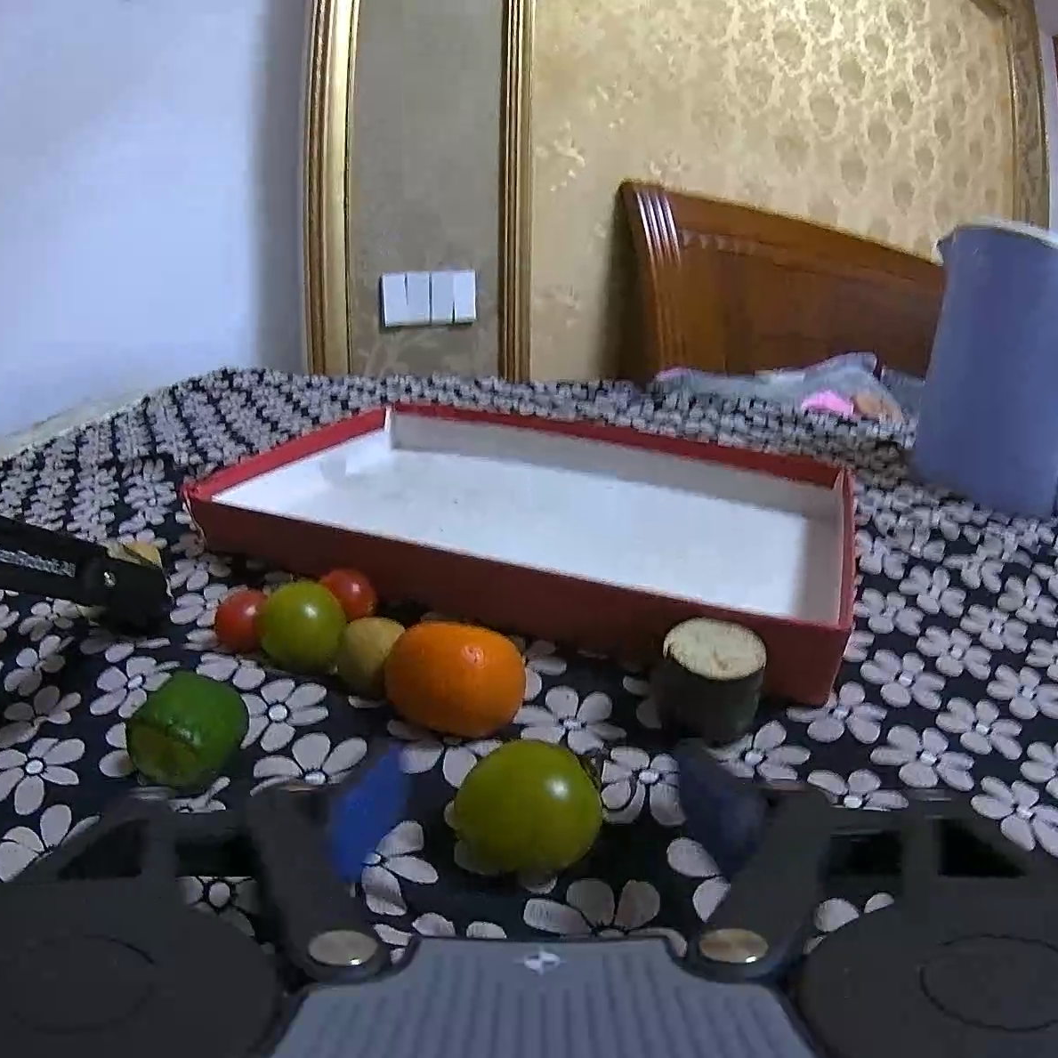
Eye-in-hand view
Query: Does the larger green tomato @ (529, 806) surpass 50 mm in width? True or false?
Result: False.
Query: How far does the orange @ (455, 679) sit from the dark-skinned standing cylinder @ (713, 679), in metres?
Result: 0.075 m.
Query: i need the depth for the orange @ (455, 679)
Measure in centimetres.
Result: 18.8 cm.
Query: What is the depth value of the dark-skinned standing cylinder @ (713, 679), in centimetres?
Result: 18.9 cm.
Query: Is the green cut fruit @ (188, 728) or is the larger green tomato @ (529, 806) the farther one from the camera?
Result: The green cut fruit.
